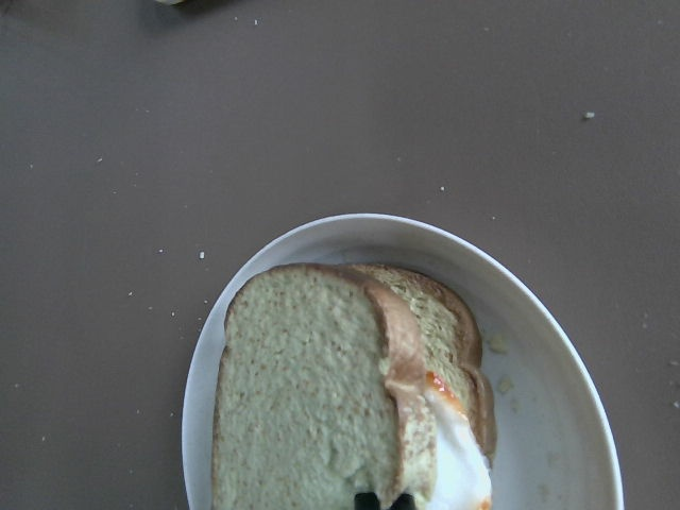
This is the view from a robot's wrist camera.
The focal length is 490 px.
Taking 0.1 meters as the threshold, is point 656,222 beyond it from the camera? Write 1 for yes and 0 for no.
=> 1
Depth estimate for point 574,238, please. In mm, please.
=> 188 millimeters.
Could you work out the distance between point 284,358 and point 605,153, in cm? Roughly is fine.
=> 14 centimeters.
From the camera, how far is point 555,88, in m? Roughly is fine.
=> 0.20 meters.
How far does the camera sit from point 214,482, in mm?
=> 205 millimeters.
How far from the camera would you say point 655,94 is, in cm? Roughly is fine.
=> 18 centimeters.
